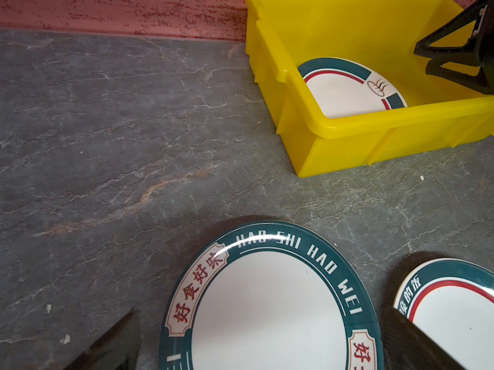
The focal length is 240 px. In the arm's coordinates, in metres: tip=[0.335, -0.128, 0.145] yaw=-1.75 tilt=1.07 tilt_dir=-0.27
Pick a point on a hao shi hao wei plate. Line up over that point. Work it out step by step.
Hao shi hao wei plate: pixel (267, 326)
Spot straight below the gripper: (237, 341)
Offset right in the picture ≈ 0.025 m
Offset up in the picture ≈ 0.011 m
Picture right, in the arm's axes = (cos(yaw), sin(yaw)) = (cos(-1.75), sin(-1.75)) = (-0.178, -0.984)
Picture up, in the arm's axes = (-sin(yaw), cos(yaw)) = (0.984, -0.178)
Move = offset right * picture right + offset up * picture up = 0.025 * (-0.178, -0.984) + 0.011 * (0.984, -0.178) = (0.006, -0.027) m
New position = tip + move = (0.335, -0.128) + (0.006, -0.027) = (0.341, -0.155) m
Distance to move = sqrt(0.006^2 + (-0.027)^2) = 0.028 m
Already lined up (within 0.02 m)? 0.028 >= 0.02, so no
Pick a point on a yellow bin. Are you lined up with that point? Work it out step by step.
Yellow bin: pixel (350, 145)
Spot straight below the gripper: (237, 341)
Offset right in the picture ≈ 0.106 m
Offset up in the picture ≈ 0.166 m
Picture right, in the arm's axes = (cos(yaw), sin(yaw)) = (cos(-1.75), sin(-1.75)) = (-0.178, -0.984)
Picture up, in the arm's axes = (-sin(yaw), cos(yaw)) = (0.984, -0.178)
Move = offset right * picture right + offset up * picture up = 0.106 * (-0.178, -0.984) + 0.166 * (0.984, -0.178) = (0.144, -0.134) m
New position = tip + move = (0.335, -0.128) + (0.144, -0.134) = (0.479, -0.262) m
Distance to move = sqrt(0.144^2 + (-0.134)^2) = 0.197 m
Lined up (within 0.02 m)? 0.197 >= 0.02, so no
